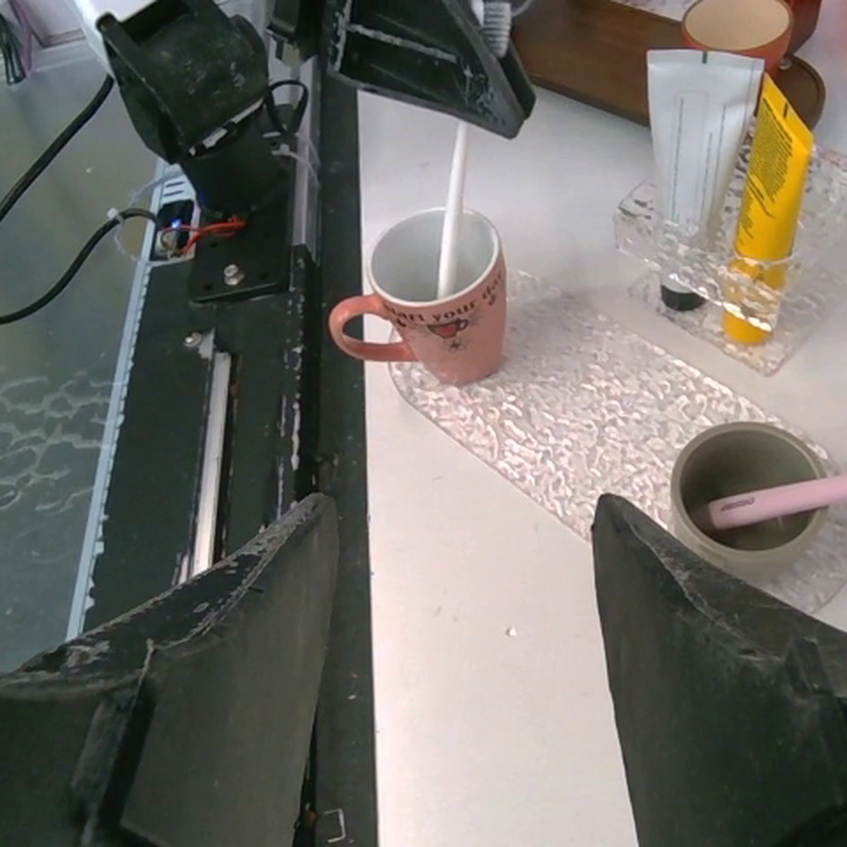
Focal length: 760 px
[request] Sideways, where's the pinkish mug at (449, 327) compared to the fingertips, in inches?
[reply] left: 0.4in
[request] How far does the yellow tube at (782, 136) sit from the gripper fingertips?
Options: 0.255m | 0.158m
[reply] 0.255m
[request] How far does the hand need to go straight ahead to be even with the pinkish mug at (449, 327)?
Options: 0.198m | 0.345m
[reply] 0.198m
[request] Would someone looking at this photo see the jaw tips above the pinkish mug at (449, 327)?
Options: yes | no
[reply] no
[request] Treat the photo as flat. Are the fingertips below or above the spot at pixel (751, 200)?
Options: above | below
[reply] below
